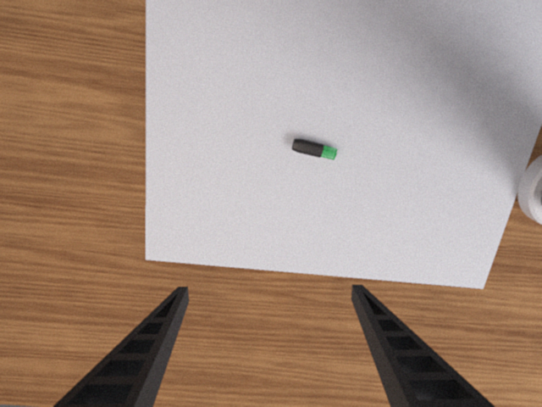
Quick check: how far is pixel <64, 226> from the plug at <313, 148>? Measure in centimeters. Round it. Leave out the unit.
29
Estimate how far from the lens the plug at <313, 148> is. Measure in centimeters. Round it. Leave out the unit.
37
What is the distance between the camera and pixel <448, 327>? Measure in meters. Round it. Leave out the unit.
0.47
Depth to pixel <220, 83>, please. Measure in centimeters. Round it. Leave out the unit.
36
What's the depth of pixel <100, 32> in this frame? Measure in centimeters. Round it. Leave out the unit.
34
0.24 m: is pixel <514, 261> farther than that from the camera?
Yes
